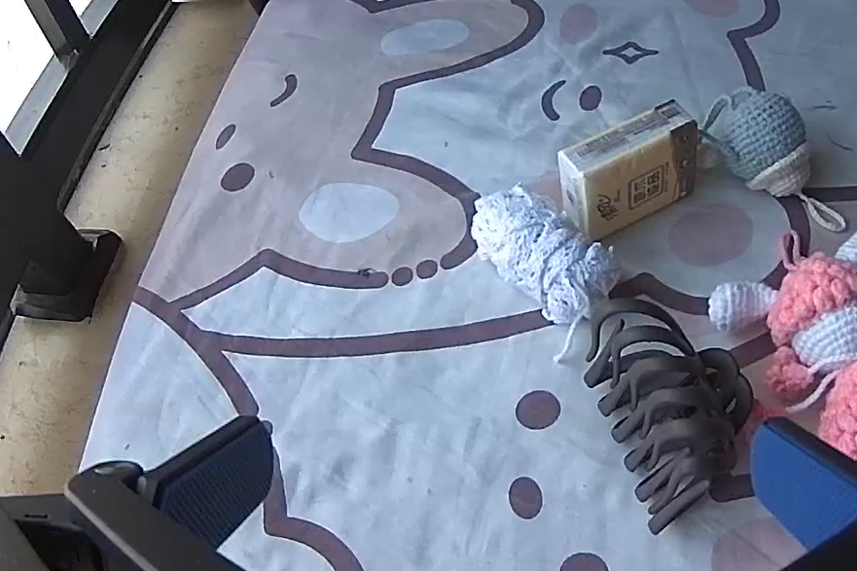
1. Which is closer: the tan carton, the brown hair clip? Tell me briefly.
It looks like the brown hair clip is nearer.
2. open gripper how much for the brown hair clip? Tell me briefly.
About 6.4 cm, judging by the image.
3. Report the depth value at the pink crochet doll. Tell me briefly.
About 30.7 cm.
